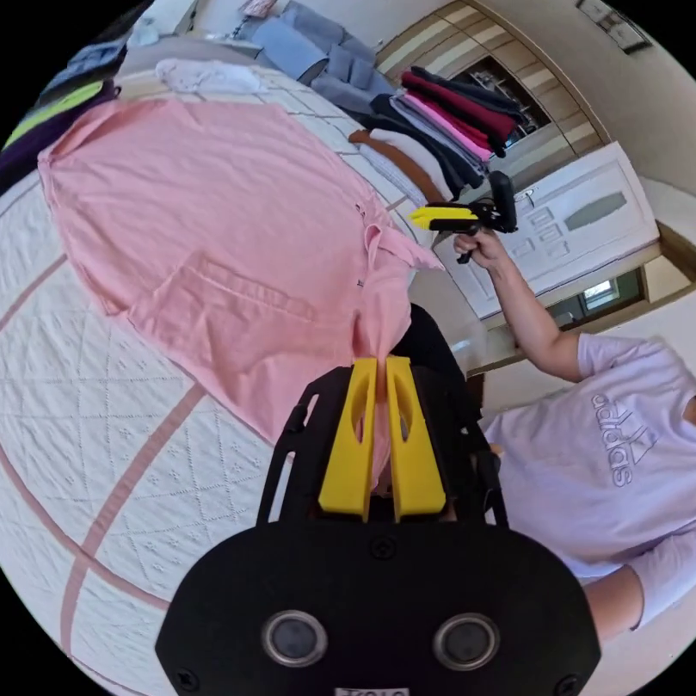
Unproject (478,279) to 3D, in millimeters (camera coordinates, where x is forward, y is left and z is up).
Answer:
(2038, -1226, 672)

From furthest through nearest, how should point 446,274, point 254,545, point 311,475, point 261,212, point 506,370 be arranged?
1. point 446,274
2. point 506,370
3. point 261,212
4. point 311,475
5. point 254,545

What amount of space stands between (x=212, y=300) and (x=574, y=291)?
8.230 ft

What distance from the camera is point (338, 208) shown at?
38.6 cm

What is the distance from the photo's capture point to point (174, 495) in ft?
0.448

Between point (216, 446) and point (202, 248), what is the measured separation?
0.637 feet

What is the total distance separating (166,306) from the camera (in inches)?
6.92

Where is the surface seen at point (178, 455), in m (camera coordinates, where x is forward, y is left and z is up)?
(0.150, 0.133, -0.080)

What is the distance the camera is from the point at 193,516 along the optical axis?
5.48 inches

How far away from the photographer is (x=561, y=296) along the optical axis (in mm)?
1600

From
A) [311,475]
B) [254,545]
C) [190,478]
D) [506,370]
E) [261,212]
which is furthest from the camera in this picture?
[506,370]

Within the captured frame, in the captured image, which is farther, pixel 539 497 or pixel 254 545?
pixel 539 497

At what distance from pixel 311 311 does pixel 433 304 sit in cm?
167.7

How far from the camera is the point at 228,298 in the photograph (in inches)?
8.52

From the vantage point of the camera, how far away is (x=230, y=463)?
0.575ft

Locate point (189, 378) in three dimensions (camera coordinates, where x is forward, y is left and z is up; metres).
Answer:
(0.176, 0.131, -0.023)

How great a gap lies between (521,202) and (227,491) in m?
2.348

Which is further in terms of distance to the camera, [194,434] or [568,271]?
[568,271]

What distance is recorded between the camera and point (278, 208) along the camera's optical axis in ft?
0.997

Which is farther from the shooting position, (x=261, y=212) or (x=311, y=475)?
(x=261, y=212)

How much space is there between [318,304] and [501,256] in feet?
1.158

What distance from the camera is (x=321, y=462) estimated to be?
7.2 cm

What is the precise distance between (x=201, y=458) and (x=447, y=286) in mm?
2260
